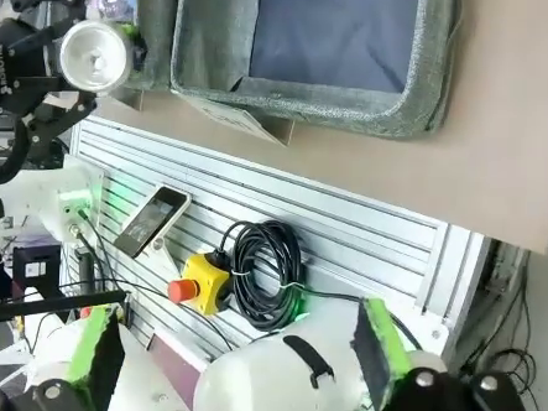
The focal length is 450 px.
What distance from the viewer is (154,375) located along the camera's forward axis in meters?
0.343

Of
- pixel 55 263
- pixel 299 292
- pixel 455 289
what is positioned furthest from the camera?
pixel 55 263

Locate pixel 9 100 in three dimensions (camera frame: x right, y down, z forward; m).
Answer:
(-0.205, -0.081, 0.298)

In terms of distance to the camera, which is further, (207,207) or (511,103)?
(207,207)

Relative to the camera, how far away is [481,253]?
0.489 m

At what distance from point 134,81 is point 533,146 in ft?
1.541

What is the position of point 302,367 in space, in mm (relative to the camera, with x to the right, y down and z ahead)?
(30, 160, 425)

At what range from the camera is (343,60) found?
0.425 metres

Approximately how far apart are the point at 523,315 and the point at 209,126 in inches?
42.72

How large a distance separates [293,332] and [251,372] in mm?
120

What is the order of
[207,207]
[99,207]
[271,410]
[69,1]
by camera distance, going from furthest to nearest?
[99,207]
[207,207]
[271,410]
[69,1]

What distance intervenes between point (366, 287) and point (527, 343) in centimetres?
89.4

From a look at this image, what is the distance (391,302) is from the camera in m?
0.555

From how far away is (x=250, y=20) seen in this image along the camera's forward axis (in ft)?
1.629

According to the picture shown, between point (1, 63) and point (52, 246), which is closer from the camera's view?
point (1, 63)

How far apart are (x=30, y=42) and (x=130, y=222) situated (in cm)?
54.8

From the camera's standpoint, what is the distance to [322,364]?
44.2 cm

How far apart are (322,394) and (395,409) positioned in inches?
14.56

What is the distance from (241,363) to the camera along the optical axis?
40.1cm

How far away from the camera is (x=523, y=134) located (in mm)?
325

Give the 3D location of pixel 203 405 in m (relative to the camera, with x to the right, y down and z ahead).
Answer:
(-0.063, 0.190, 0.391)

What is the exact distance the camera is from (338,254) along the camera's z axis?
613mm

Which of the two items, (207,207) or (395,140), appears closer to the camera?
(395,140)
